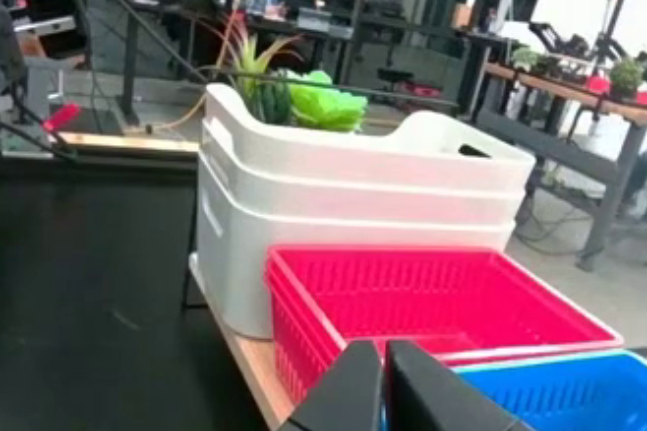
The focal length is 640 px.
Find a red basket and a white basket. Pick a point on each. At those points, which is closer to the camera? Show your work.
Red basket: at (453, 298), depth ≈ 42.3 cm
White basket: at (437, 154), depth ≈ 37.3 cm
Comparison: 37.3 < 42.3
Closer: white basket
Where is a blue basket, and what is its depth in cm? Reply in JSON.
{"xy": [598, 400], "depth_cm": 32.2}
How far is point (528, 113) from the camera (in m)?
3.882
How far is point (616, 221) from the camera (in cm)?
356.0
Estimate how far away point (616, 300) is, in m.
2.984
